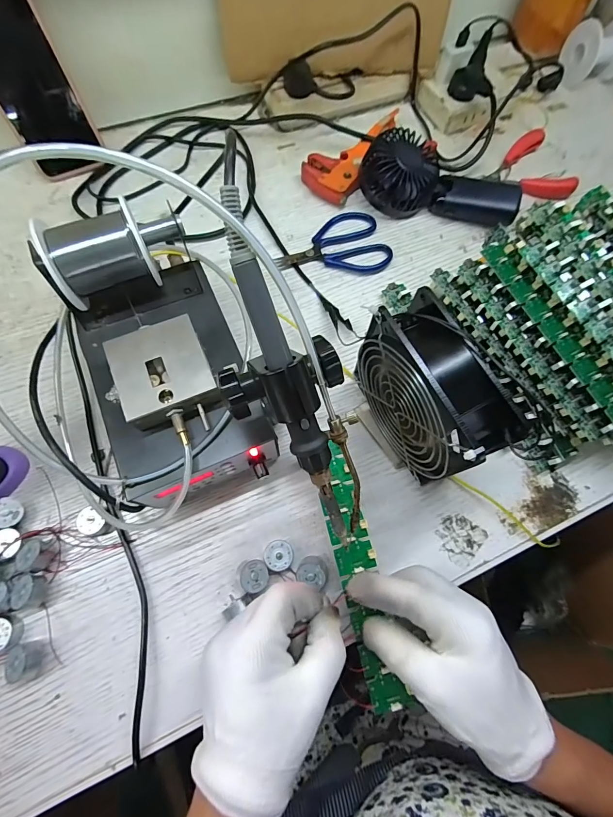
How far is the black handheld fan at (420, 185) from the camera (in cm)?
42.3
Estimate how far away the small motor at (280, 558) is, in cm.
30.0
